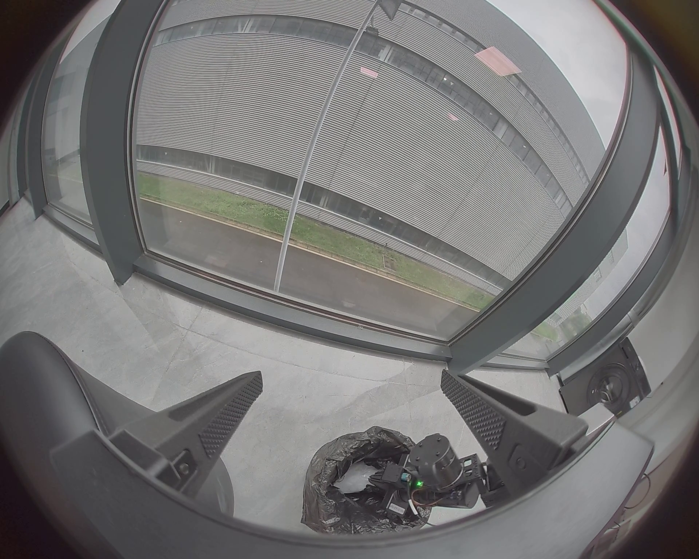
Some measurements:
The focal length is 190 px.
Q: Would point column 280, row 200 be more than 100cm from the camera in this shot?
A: no
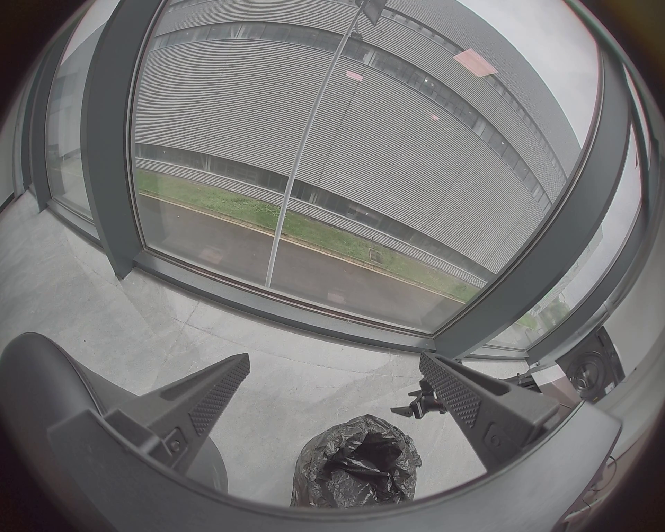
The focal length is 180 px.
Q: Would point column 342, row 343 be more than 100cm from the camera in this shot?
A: no
